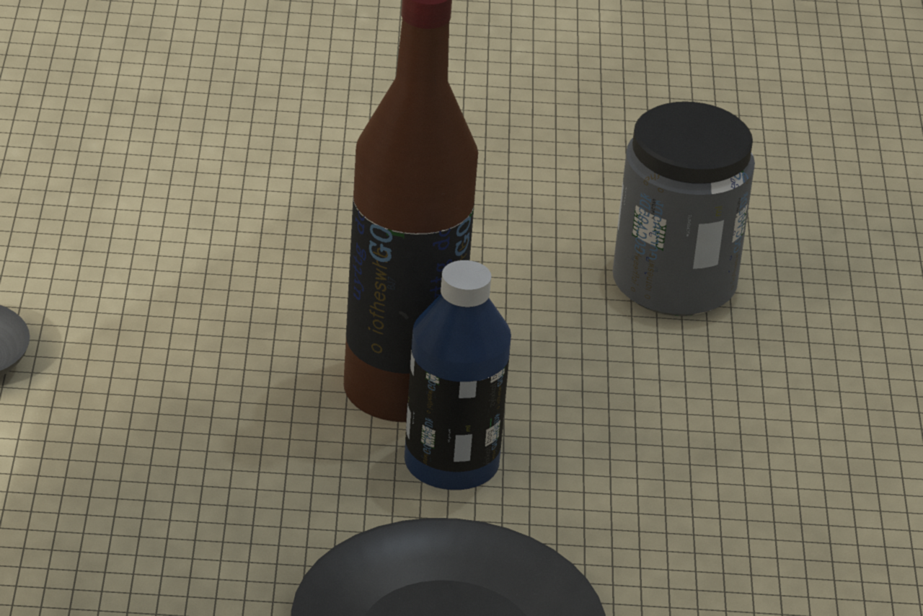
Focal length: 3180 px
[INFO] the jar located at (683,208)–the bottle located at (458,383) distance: 0.8 feet
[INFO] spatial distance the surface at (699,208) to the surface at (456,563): 1.1 feet
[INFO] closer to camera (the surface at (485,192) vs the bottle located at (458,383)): the bottle located at (458,383)
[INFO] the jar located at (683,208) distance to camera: 6.9 feet
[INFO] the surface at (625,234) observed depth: 7.0 feet
